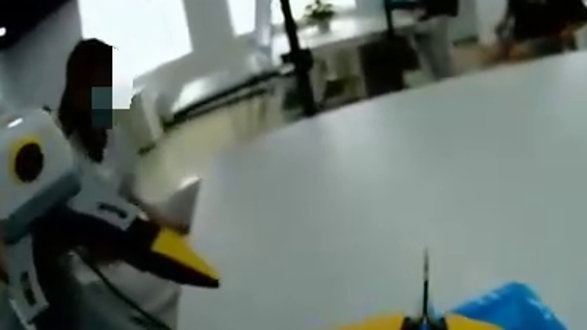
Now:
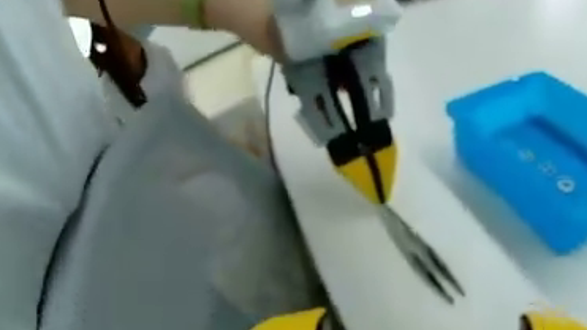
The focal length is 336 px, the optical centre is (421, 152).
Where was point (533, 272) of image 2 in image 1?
out of view
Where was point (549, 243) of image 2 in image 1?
out of view
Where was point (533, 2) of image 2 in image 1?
[542, 91]
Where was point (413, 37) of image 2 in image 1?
[381, 147]
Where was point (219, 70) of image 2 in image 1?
[224, 124]
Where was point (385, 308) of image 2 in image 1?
out of view
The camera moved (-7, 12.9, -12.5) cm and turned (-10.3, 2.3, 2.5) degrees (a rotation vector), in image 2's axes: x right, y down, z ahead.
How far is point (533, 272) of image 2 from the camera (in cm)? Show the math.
In image 1: out of view, so can't triangulate
Estimated depth ≈ 22.0 cm
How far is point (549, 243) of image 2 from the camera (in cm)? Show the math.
In image 1: out of view, so can't triangulate
Estimated depth ≈ 23.1 cm
